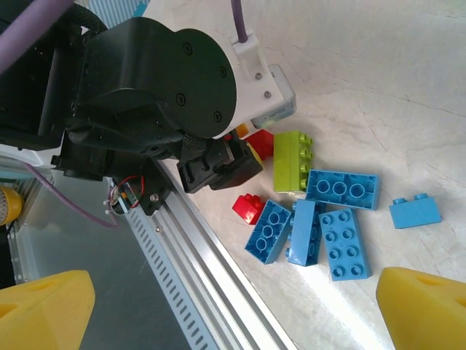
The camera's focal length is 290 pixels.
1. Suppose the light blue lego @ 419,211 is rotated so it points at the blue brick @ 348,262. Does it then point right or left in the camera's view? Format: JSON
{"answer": "left"}
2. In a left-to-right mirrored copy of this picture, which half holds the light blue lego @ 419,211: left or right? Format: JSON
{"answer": "left"}
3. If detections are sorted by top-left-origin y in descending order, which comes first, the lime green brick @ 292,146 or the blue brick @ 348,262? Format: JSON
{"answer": "the blue brick"}
